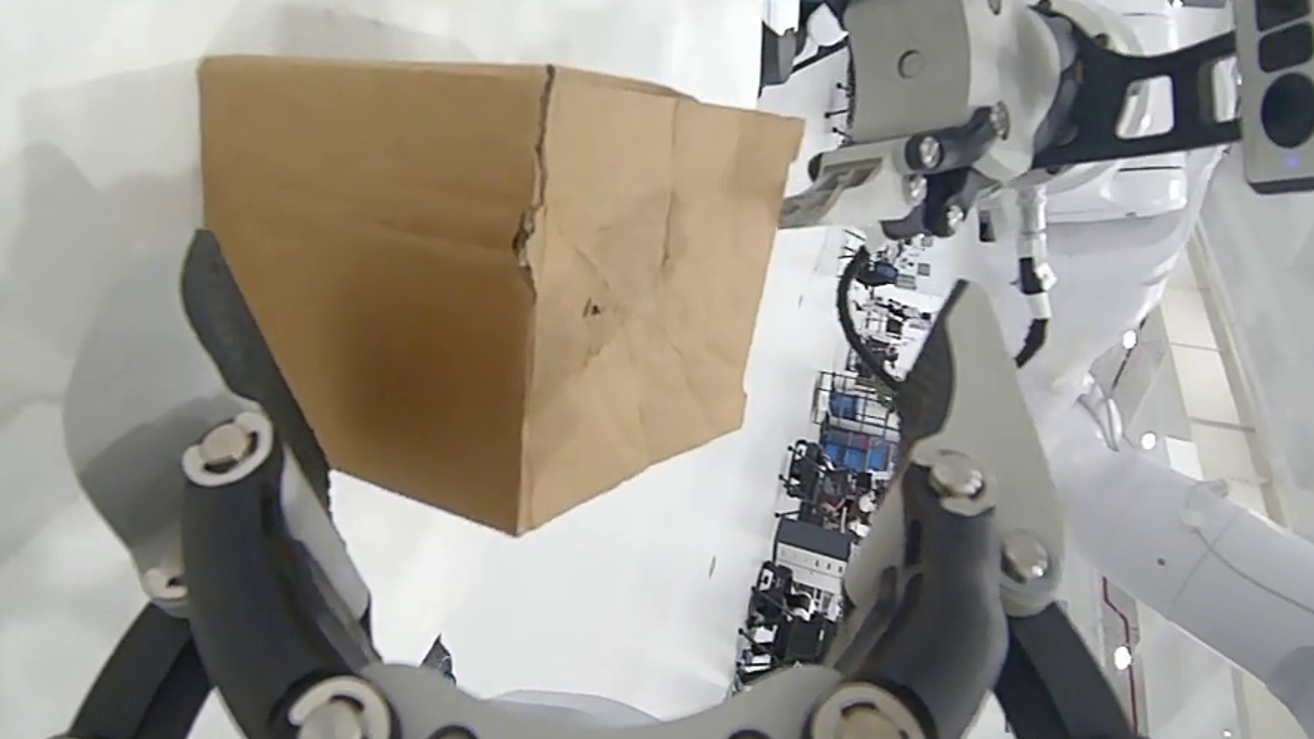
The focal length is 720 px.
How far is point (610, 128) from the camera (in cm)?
12.5
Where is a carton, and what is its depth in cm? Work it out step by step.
Location: (448, 272)
Opposite edges: (429, 503), (508, 64)
Span in the image = √((508 - 429)² + (503 - 64)²) = 446 px
Actual span ≈ 8.1 cm
Depth = focal length · actual span / span in the image = 720 · 8.1 / 446 = 13.1 cm
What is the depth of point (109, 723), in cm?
7.6
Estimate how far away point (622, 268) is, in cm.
13.7
